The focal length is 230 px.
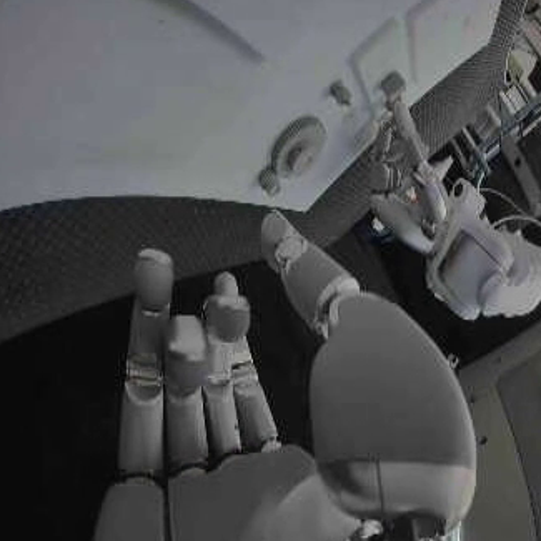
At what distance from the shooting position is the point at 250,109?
0.155 meters

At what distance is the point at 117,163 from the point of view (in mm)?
122

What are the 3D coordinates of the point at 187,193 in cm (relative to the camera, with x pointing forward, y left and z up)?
(18.7, 7.2, 5.5)

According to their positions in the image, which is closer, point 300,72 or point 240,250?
point 300,72

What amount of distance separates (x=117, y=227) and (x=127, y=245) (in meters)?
0.025

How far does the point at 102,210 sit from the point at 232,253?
21.2 cm

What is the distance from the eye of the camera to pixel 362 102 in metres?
0.210

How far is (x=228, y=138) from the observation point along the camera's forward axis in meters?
0.167

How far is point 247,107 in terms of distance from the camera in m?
0.152

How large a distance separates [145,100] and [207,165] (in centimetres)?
7.4

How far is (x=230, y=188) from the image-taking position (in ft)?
0.714

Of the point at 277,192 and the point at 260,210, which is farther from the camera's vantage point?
the point at 260,210

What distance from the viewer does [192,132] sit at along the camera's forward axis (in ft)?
0.468

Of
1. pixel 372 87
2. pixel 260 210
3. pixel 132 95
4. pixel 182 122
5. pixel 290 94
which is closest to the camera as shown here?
pixel 132 95

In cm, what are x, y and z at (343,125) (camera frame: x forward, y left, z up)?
(23.3, -8.0, 13.5)

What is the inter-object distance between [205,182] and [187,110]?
2.60 inches

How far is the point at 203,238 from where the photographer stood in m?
0.261

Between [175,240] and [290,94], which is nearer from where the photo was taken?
[290,94]

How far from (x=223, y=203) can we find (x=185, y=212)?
0.044 metres

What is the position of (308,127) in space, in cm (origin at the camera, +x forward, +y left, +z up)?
(19.1, -3.3, 10.5)

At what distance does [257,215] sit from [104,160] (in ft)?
0.665

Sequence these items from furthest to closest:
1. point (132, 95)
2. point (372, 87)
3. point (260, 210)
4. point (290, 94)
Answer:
point (260, 210) > point (372, 87) > point (290, 94) > point (132, 95)

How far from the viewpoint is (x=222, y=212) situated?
0.244m
